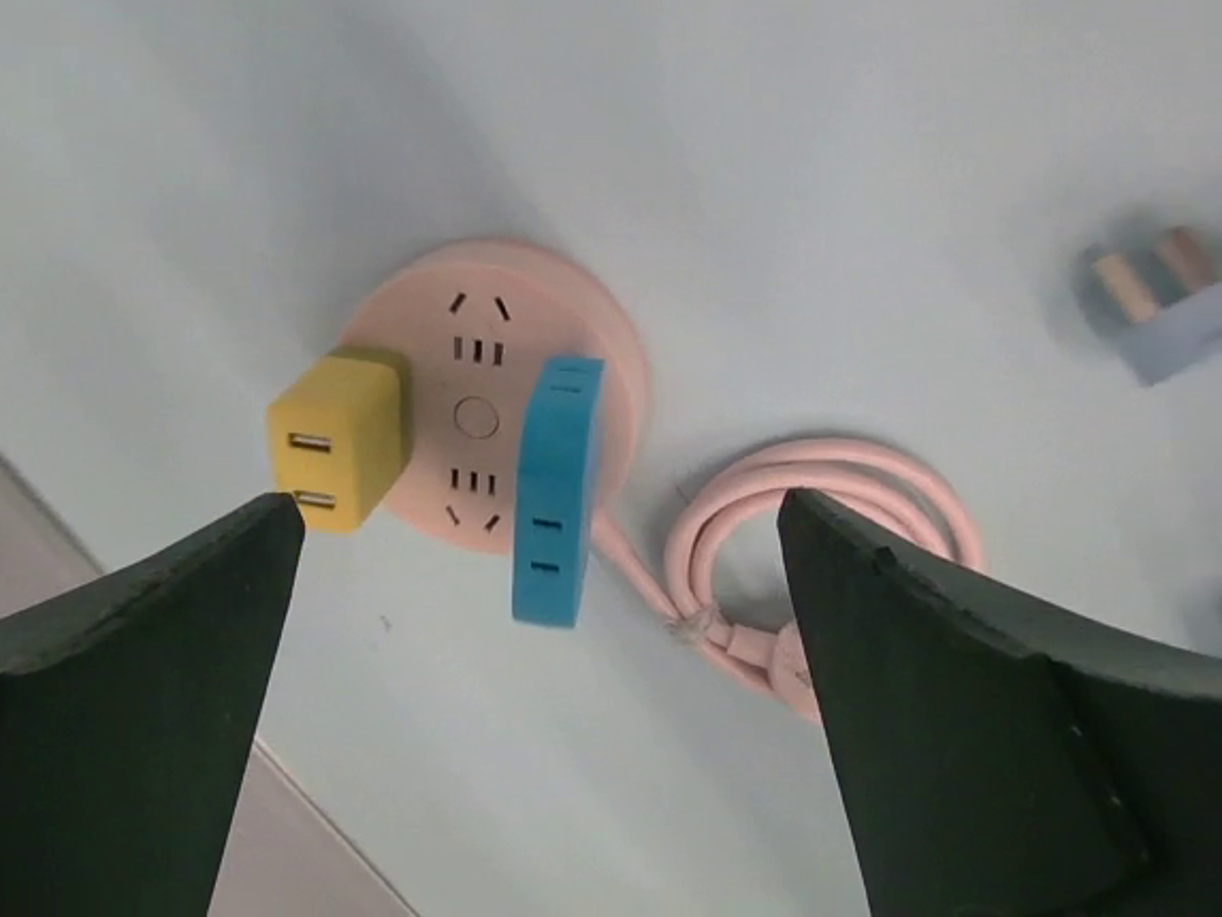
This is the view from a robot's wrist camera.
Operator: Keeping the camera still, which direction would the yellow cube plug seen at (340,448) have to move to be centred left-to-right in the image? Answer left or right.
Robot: right
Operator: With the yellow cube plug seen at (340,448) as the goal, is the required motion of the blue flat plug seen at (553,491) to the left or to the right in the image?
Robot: left
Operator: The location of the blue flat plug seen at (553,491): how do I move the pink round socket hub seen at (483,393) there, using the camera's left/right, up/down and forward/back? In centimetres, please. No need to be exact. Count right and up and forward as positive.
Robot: (2, -2, -5)
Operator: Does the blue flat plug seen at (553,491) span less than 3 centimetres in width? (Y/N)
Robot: Y
